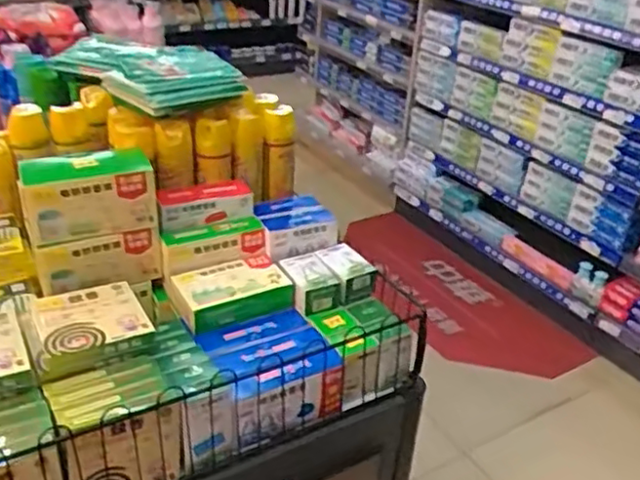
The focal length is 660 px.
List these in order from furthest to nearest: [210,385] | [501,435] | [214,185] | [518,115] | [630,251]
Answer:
1. [518,115]
2. [630,251]
3. [501,435]
4. [214,185]
5. [210,385]

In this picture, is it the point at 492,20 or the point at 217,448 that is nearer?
the point at 217,448

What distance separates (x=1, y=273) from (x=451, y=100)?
81.65 inches

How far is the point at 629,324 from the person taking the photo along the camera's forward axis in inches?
87.78

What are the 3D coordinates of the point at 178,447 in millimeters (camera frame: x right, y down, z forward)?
(-192, 280, 899)

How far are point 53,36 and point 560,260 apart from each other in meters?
1.994

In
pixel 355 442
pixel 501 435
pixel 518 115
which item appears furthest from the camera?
pixel 518 115

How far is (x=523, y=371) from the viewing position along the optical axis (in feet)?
7.489

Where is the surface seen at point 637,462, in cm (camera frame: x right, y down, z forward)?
(95.1, 66.7, 198.9)

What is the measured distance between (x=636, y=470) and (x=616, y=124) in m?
1.071

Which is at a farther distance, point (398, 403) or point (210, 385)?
point (398, 403)

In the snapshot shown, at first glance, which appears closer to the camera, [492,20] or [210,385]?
[210,385]

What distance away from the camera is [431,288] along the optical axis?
2.724 m

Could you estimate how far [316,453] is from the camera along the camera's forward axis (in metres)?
0.990

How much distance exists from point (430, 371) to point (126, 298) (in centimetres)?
125.8

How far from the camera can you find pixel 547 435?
2068 mm

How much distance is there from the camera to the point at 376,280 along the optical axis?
1.130 meters

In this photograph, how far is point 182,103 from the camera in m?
1.161

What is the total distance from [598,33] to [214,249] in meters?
1.635

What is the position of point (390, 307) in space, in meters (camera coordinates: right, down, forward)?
(0.119, 0.114, 1.118)

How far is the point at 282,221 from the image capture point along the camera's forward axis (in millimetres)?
1217

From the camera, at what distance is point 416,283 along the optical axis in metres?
2.744

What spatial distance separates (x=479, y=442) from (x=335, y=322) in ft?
3.379
